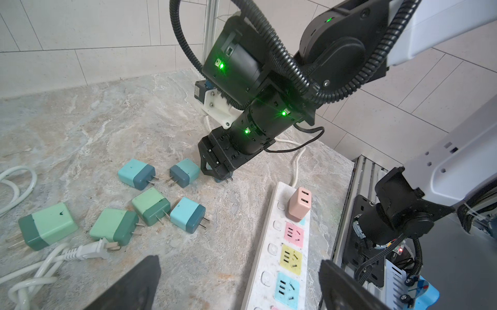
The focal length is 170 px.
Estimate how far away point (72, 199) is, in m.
0.28
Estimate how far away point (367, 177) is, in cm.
52.4
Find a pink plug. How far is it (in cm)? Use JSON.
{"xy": [301, 200], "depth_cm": 29.6}
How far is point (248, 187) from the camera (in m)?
0.39
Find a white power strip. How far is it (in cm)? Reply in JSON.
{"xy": [275, 291], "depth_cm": 23.8}
